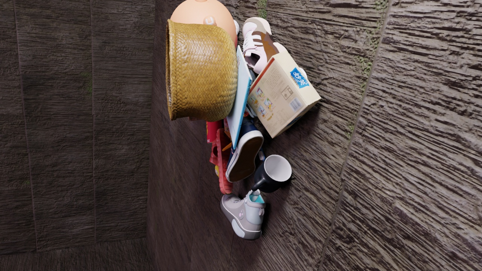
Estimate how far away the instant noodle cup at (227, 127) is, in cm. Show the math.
Edges: (245, 109), (226, 134)
Actual size across the line of sight ≈ 11.4 cm
Size in pixels = √((245 − 226)² + (134 − 109)²) = 31 px
Focal length ≈ 350 px
Distance = focal length × actual size / size in pixels = 350 × 11.4 / 31 = 128.7 cm
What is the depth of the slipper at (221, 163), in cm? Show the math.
Edges: (218, 129), (224, 194)
Actual size across the line of sight ≈ 23.9 cm
Size in pixels = √((224 − 218)² + (194 − 129)²) = 65 px
Distance = focal length × actual size / size in pixels = 350 × 23.9 / 65 = 128.7 cm
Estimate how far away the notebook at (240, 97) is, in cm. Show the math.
Edges: (245, 61), (232, 148)
Actual size across the line of sight ≈ 26.3 cm
Size in pixels = √((245 − 232)² + (148 − 61)²) = 88 px
Distance = focal length × actual size / size in pixels = 350 × 26.3 / 88 = 104.6 cm
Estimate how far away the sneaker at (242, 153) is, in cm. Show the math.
Edges: (251, 118), (229, 182)
Actual size across the line of sight ≈ 22.4 cm
Size in pixels = √((251 − 229)² + (182 − 118)²) = 68 px
Distance = focal length × actual size / size in pixels = 350 × 22.4 / 68 = 115.3 cm
